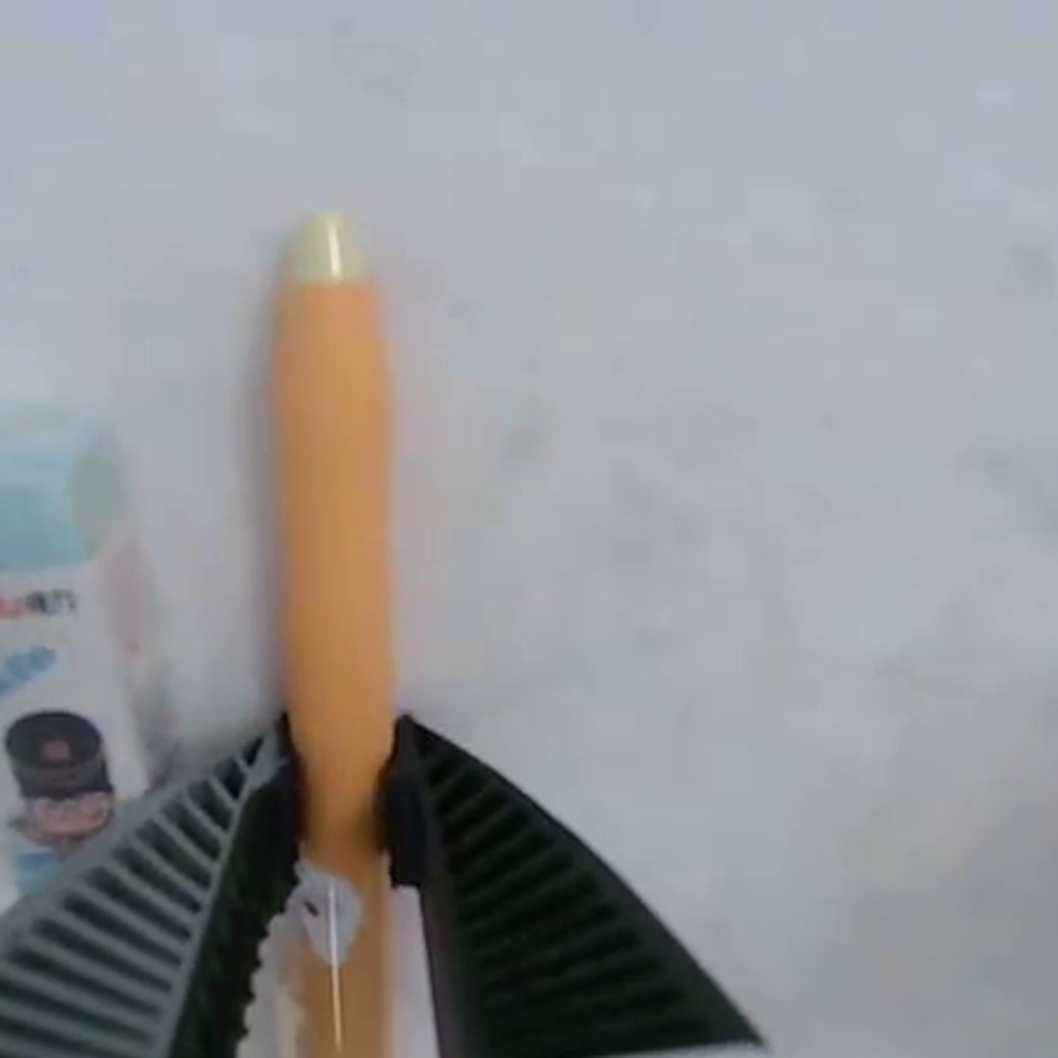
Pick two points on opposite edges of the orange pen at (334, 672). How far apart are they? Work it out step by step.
Physical size ~ 1.2 cm
Endpoints: (285, 672), (391, 672)
Size in pixels = 391 - 285 = 106 px
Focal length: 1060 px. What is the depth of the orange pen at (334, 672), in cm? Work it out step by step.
Distance = focal length * physical size / size in pixels = 1060 * 1.2 / 106 = 12.0 cm
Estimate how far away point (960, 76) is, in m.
0.105
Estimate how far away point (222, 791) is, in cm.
11.3
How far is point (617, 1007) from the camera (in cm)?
8.7
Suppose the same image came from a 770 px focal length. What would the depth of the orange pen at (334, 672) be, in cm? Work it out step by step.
Distance = focal length * physical size / size in pixels = 770 * 1.2 / 106 = 8.7 cm
